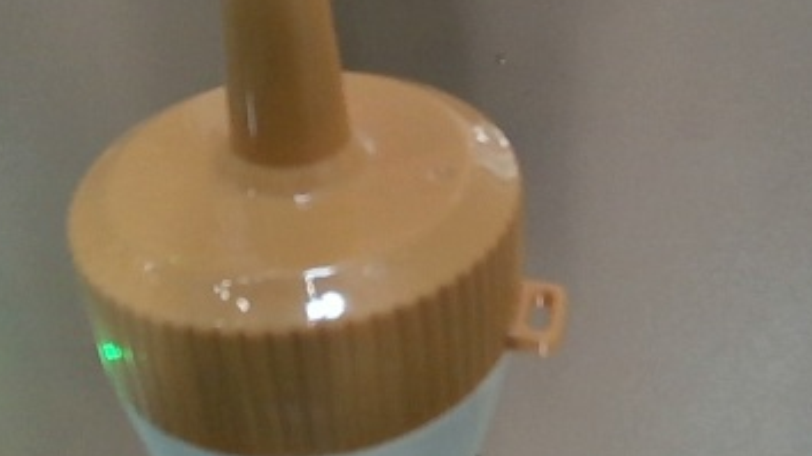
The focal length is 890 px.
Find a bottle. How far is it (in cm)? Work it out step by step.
Pixel: (294, 241)
Edges: (97, 337), (518, 194)
Span in the image = √((518 - 97)² + (337 - 194)²) = 445 px
True span ≈ 4.8 cm
Depth = focal length · true span / span in the image = 890 · 4.8 / 445 = 9.6 cm
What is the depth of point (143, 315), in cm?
8.8
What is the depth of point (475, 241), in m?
0.094
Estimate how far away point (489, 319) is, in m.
0.098
